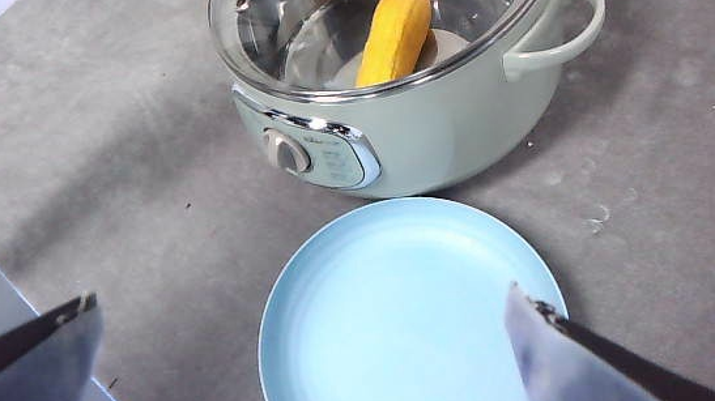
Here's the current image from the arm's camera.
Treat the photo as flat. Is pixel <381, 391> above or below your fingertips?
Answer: below
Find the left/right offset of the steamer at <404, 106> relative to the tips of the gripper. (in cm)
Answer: right 5.7
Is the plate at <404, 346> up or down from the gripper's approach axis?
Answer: down
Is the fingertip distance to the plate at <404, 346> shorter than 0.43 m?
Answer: yes
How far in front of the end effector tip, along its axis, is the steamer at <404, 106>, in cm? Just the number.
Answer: 22.8
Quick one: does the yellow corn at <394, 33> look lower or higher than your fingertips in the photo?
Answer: higher
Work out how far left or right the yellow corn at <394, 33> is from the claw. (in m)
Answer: right 0.062
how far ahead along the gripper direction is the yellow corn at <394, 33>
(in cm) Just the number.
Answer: 32.4
